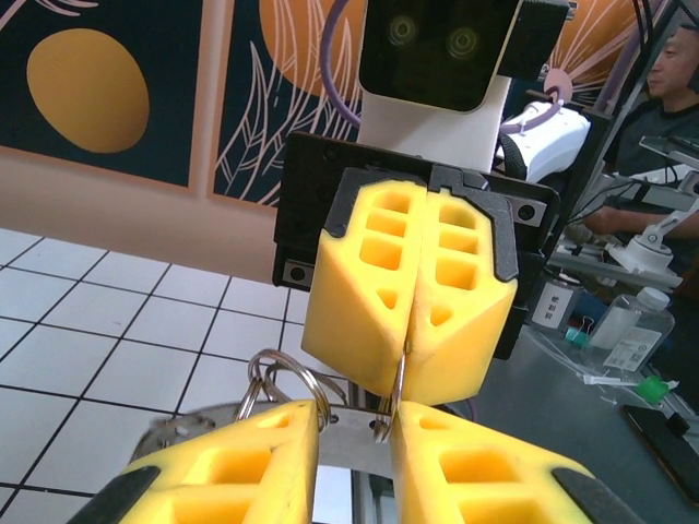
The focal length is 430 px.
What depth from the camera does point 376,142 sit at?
162 millimetres

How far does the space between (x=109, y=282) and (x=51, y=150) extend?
25.5cm

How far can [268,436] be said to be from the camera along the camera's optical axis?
2.91 inches

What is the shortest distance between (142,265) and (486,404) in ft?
1.855

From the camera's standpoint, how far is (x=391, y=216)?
11.6 cm

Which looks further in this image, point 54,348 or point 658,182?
point 658,182

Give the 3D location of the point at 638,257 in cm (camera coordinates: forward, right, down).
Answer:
(121.0, 82.3, -2.1)

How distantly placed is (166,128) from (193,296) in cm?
27.1

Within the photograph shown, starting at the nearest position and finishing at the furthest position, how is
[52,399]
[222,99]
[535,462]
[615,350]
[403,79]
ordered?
[535,462]
[403,79]
[52,399]
[222,99]
[615,350]

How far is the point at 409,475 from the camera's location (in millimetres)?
69

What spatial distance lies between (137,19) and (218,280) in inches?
15.67

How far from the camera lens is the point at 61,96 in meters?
0.658

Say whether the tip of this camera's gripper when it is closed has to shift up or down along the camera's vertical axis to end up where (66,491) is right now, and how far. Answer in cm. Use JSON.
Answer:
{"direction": "down", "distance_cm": 16.6}

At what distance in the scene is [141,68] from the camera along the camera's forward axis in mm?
638

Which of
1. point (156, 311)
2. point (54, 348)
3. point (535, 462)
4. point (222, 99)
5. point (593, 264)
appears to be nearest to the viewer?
point (535, 462)

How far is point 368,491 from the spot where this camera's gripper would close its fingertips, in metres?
0.409

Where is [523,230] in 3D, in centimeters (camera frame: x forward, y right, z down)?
(16.3, 6.7, -1.3)

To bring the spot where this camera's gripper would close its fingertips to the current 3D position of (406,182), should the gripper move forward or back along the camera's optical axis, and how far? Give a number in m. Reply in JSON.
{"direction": "forward", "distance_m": 0.036}

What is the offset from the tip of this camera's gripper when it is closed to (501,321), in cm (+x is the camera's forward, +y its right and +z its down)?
(1.1, 3.6, -2.0)

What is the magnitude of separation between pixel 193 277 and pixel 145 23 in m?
0.378

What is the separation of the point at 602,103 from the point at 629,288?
0.713m

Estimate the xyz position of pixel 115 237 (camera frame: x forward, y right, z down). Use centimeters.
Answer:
(75.5, -40.8, -4.8)

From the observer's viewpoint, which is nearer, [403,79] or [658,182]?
[403,79]

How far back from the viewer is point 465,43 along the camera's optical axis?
0.129 metres

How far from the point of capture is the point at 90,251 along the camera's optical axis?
687 mm

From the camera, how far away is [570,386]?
2.274ft

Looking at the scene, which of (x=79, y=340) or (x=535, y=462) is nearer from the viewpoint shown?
(x=535, y=462)
